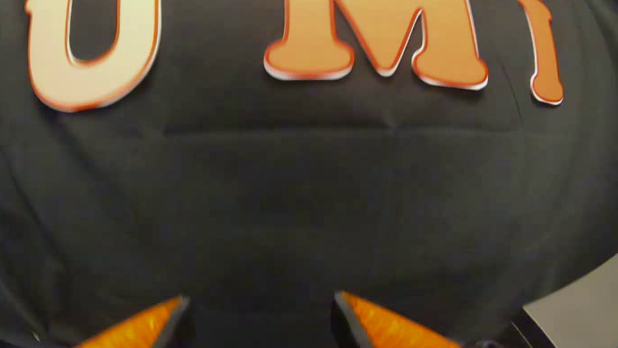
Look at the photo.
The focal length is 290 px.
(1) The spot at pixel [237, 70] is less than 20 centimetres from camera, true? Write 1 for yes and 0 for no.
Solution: 0
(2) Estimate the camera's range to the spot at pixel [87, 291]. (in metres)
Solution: I'd estimate 0.434 metres.
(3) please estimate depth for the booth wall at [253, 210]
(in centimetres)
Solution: The depth is 39.5 centimetres.
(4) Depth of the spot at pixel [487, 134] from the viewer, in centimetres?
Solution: That's 41.4 centimetres.
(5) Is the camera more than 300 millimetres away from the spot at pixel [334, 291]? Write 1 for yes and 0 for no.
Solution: 1
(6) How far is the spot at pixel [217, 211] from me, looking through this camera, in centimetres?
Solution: Roughly 38.9 centimetres from the viewpoint.
